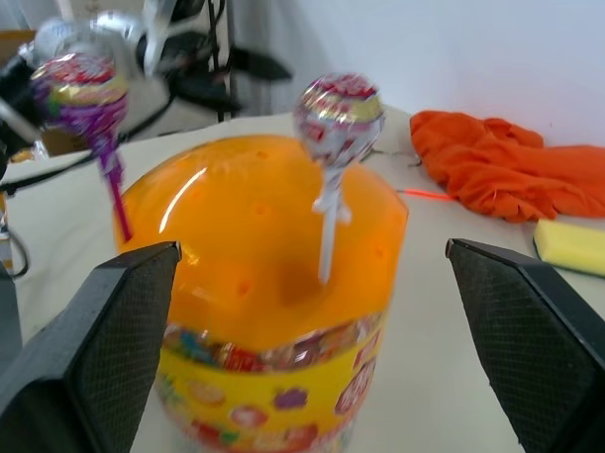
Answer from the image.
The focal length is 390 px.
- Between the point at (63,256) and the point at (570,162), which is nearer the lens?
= point at (63,256)
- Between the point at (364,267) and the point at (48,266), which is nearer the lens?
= point at (364,267)
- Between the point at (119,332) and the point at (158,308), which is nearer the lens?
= point at (119,332)
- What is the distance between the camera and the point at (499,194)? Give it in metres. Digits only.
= 0.530
